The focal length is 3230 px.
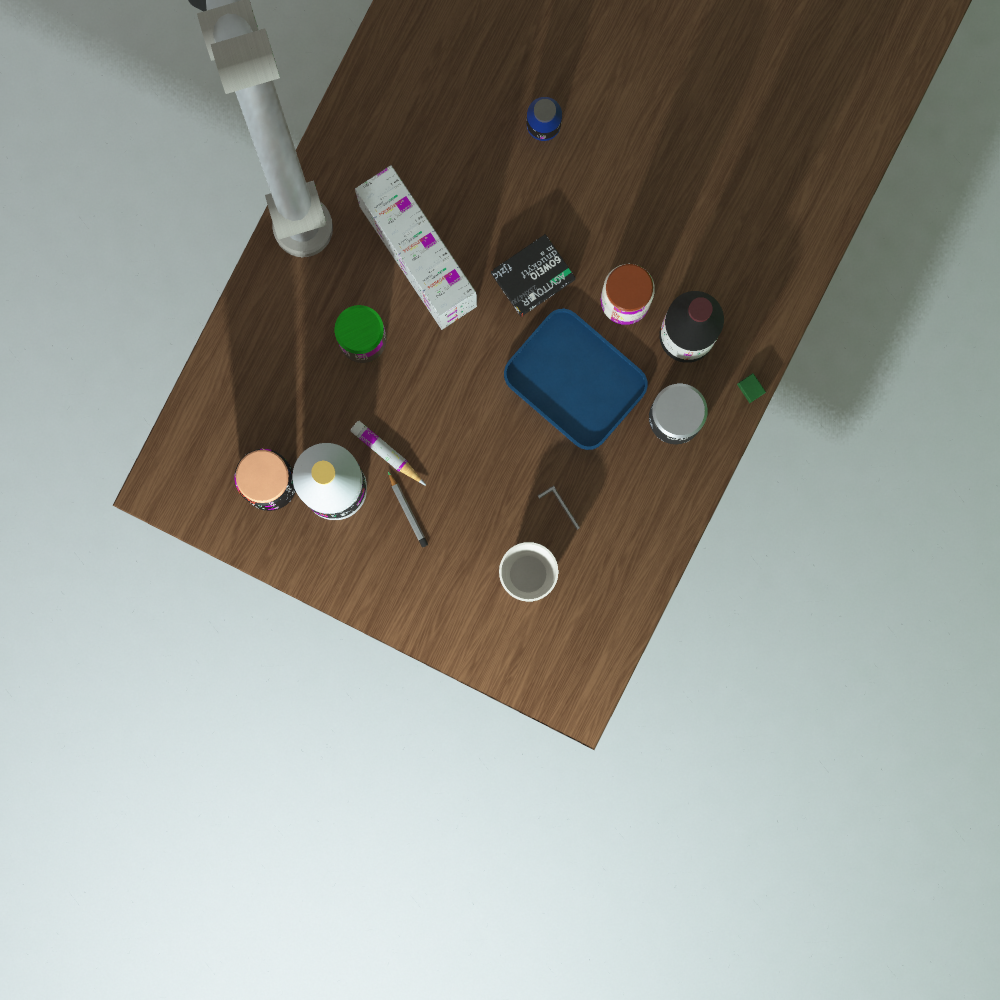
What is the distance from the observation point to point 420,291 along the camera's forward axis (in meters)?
4.352

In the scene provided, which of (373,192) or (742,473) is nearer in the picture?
(373,192)

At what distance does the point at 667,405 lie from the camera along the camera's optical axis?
4335mm

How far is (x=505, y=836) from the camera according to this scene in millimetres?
5010

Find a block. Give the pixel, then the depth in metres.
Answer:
[751,388], 4.424 metres

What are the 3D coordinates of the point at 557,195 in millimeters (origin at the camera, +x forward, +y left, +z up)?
(4463, -79, 420)

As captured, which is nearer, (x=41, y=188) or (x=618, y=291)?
(x=618, y=291)

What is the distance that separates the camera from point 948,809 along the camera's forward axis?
197.37 inches

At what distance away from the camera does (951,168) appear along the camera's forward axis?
5.075 meters

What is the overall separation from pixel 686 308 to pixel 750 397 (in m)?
0.254

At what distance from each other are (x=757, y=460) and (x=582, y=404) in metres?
0.673

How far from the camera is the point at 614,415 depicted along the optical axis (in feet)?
14.571

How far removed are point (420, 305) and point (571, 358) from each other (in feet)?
0.723

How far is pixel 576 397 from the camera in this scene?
4443 millimetres

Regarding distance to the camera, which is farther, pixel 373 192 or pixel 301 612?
pixel 301 612

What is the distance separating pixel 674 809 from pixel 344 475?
1092mm

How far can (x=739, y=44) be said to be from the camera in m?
4.476

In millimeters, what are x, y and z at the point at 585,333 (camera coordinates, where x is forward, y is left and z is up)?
(4448, -118, 229)

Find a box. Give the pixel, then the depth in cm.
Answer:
(416,247), 429.9 cm
